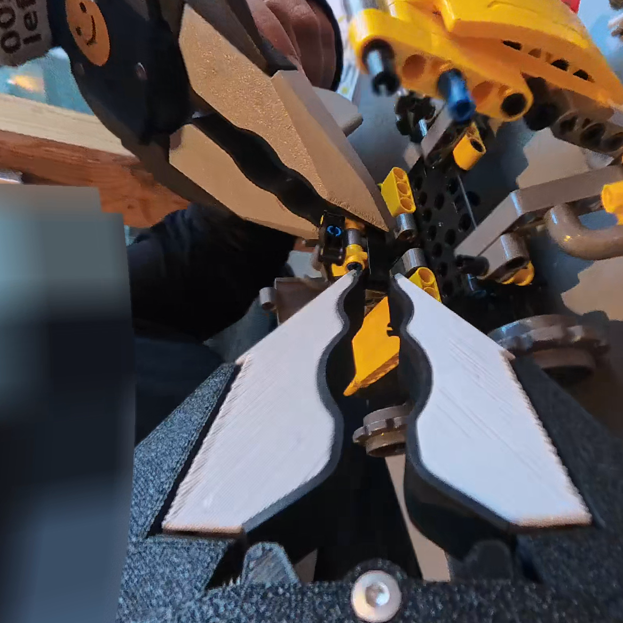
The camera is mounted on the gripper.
Operator: closer one? the spot at pixel 528,46 / the spot at pixel 576,270
[1] the spot at pixel 528,46
[2] the spot at pixel 576,270
Robot: 1
Operator: How far is the spot at pixel 183,143 away from the spot at pixel 233,230?
[1] 22.3 centimeters
[2] 38.3 centimeters
Robot: 1
Operator: Range to the spot at pixel 183,143?
[1] 19.2 centimeters
[2] 35.6 centimeters
Robot: 1
